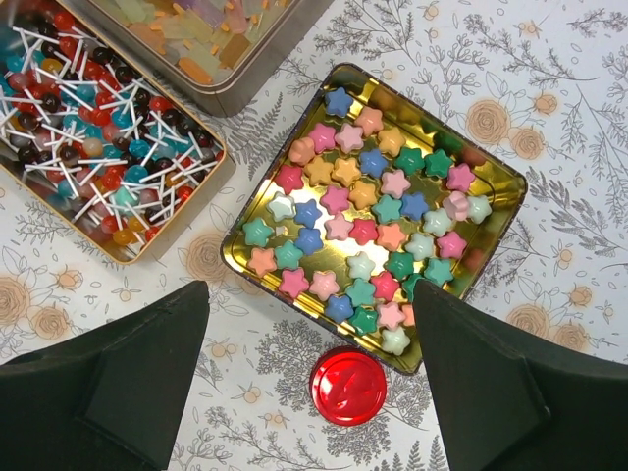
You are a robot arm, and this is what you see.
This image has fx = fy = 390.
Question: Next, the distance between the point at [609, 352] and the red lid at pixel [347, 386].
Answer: 0.238 m

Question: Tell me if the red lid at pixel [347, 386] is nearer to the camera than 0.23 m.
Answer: no

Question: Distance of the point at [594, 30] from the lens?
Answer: 0.340 m

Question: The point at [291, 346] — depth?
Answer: 0.325 m

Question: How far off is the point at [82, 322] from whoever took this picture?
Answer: 0.315 m

